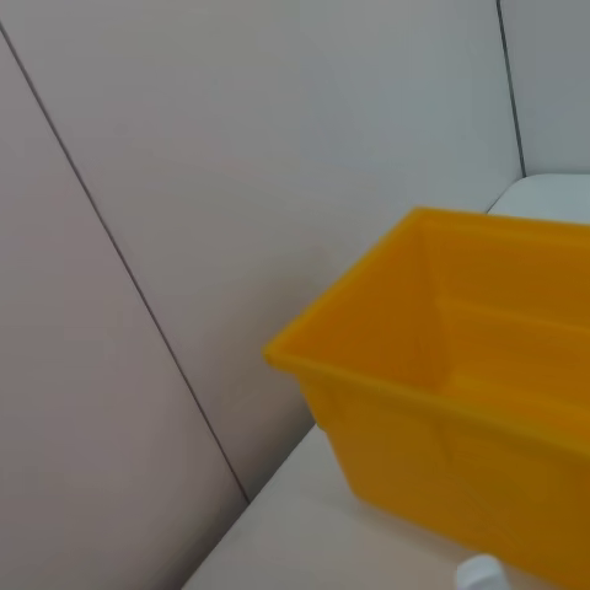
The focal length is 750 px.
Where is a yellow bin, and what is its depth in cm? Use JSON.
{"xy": [475, 365], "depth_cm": 46.3}
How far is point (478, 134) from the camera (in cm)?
62.8
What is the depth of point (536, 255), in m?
0.389
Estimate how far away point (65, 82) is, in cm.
34.0
